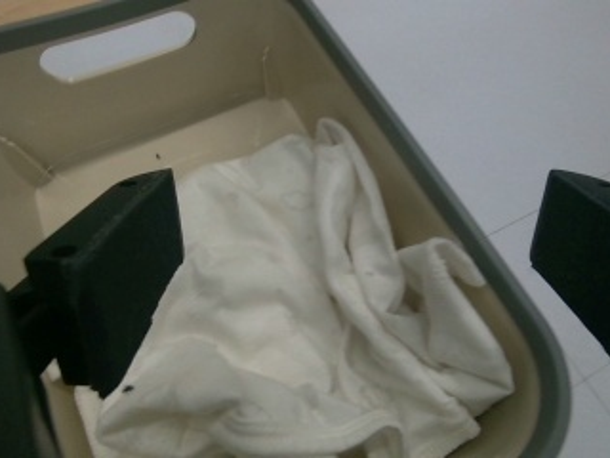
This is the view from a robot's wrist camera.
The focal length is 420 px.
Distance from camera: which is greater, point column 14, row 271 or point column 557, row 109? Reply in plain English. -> Between point column 14, row 271 and point column 557, row 109, the greater distance from the camera belongs to point column 557, row 109.
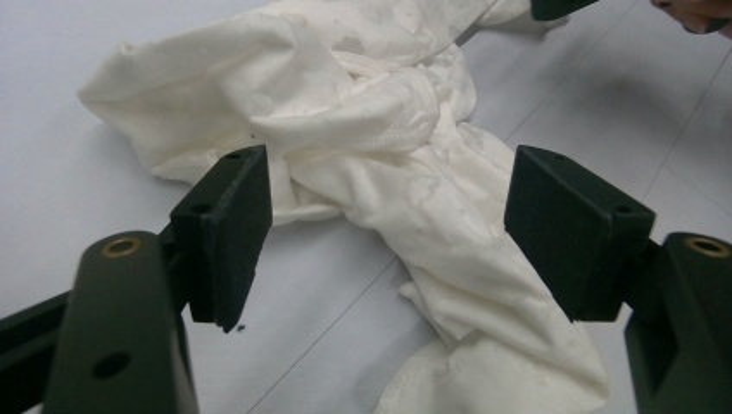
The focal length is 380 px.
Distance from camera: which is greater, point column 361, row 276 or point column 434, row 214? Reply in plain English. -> Between point column 361, row 276 and point column 434, row 214, the greater distance from the camera belongs to point column 361, row 276.
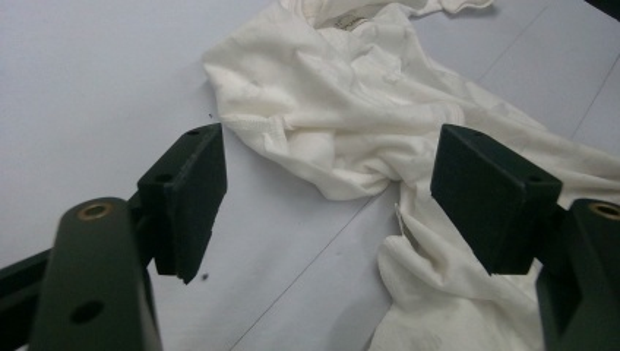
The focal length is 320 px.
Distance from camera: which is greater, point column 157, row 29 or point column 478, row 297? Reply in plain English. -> Between point column 157, row 29 and point column 478, row 297, the greater distance from the camera belongs to point column 157, row 29.
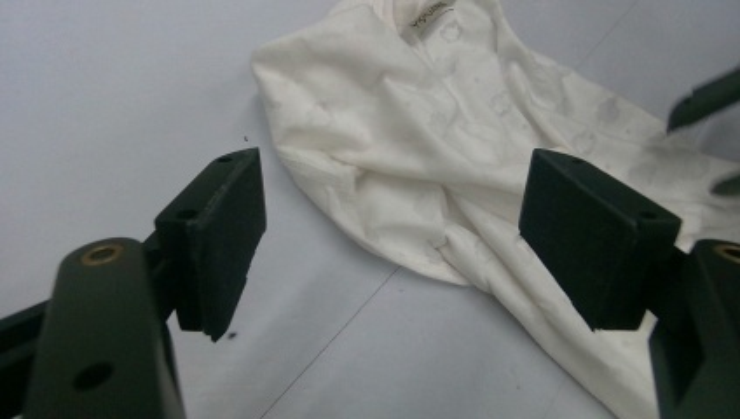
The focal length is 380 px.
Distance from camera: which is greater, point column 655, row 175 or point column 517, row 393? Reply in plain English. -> Between point column 655, row 175 and point column 517, row 393, the greater distance from the camera belongs to point column 655, row 175.
